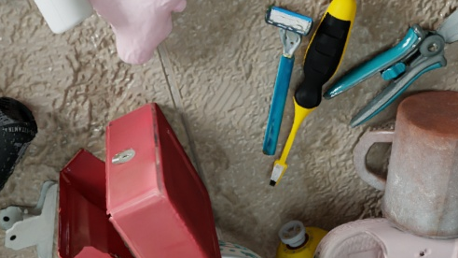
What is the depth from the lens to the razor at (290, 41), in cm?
75.2
